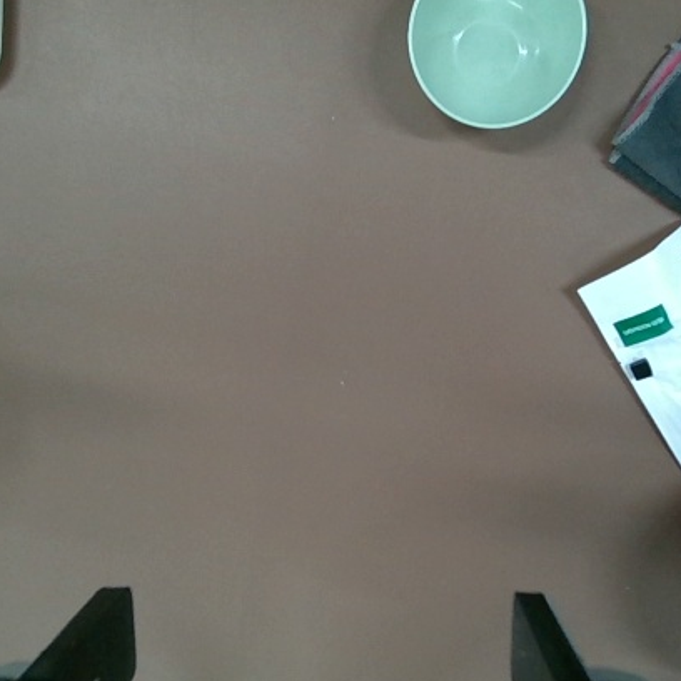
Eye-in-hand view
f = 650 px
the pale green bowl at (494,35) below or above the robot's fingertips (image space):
above
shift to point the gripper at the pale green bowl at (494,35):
right: 4.1 inches, up: 10.7 inches
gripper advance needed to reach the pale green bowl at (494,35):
13.5 inches
